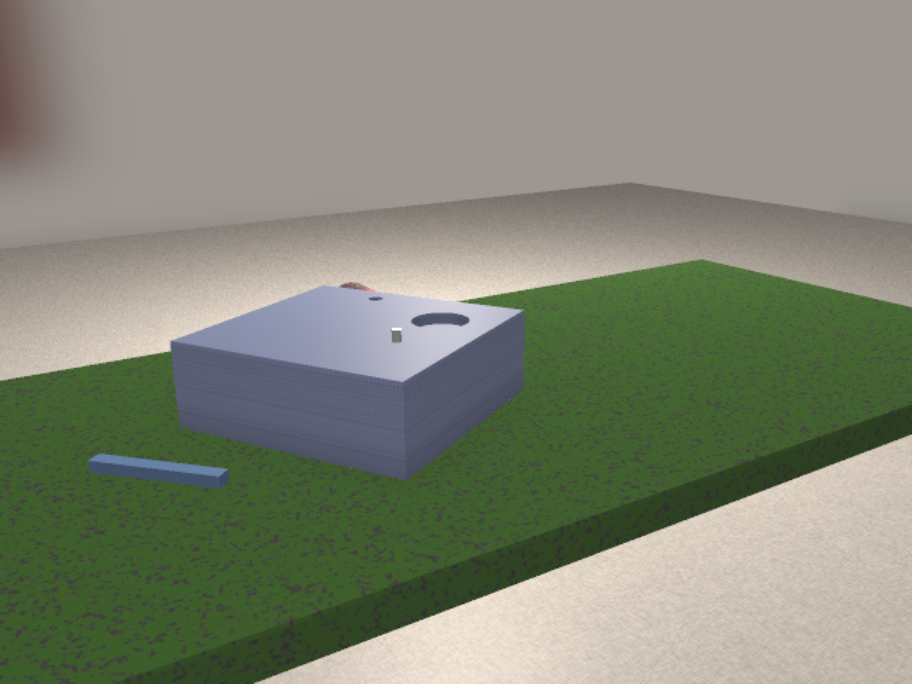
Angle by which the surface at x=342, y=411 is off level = 90 deg
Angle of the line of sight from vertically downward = 72 deg
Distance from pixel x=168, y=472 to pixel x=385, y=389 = 0.169 m
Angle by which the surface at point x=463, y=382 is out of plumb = 0 deg
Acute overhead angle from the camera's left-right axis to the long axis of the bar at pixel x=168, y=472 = 16 deg
